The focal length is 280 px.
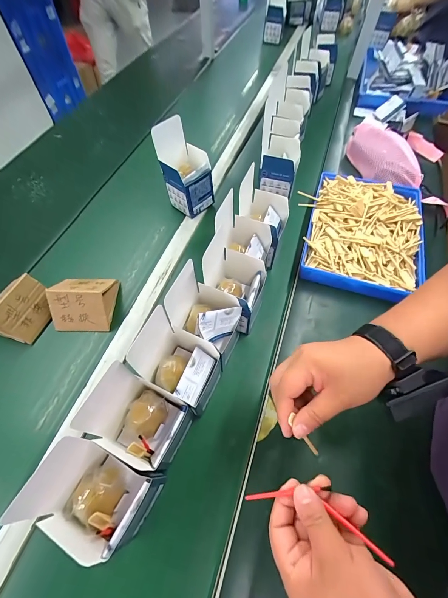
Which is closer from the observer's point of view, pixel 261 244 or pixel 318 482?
pixel 318 482

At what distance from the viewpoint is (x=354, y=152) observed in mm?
751

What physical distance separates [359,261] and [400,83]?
32.04 inches

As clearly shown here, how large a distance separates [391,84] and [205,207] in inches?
32.55

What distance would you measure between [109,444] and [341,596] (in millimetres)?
303

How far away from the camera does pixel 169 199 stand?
0.67 metres

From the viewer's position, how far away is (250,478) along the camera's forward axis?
408 millimetres

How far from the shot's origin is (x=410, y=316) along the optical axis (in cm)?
31.6

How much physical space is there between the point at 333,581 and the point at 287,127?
32.73 inches

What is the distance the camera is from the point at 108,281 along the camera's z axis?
55.2 centimetres

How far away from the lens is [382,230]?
57.3cm

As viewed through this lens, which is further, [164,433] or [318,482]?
[164,433]

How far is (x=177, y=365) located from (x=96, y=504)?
0.589 feet

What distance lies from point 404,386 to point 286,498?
164 millimetres

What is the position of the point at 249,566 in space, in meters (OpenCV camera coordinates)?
(0.035, 0.360, 0.372)

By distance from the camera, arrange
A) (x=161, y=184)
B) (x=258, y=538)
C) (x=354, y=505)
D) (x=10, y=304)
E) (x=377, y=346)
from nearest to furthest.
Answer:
1. (x=354, y=505)
2. (x=377, y=346)
3. (x=258, y=538)
4. (x=10, y=304)
5. (x=161, y=184)

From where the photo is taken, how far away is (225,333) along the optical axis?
44.6cm

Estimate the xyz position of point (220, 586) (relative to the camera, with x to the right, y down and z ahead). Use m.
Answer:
(-0.005, 0.358, 0.344)

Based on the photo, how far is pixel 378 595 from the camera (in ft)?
0.66

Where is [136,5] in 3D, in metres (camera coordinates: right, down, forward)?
(-0.470, -1.571, 1.474)

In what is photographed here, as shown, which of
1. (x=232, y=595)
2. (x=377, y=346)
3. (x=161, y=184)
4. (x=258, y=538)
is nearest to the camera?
(x=377, y=346)

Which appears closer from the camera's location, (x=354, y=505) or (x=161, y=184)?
(x=354, y=505)

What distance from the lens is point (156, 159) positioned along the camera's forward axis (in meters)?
0.59
